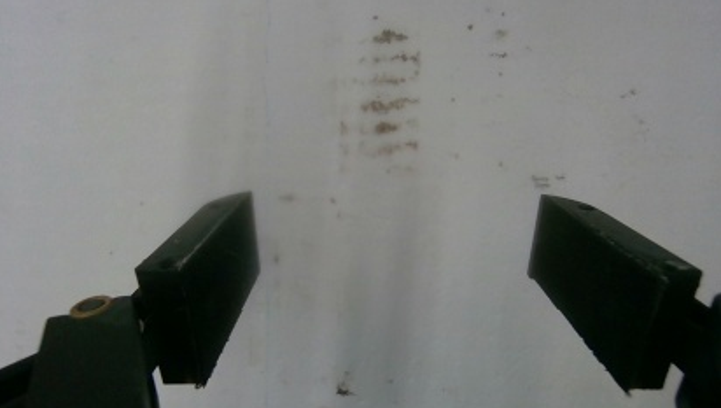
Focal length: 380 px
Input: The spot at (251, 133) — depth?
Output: 7.7 inches
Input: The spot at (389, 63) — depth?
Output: 7.5 inches
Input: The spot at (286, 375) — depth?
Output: 7.7 inches
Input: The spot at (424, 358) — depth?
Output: 7.5 inches
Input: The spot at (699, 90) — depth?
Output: 7.1 inches
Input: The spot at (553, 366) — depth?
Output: 7.4 inches
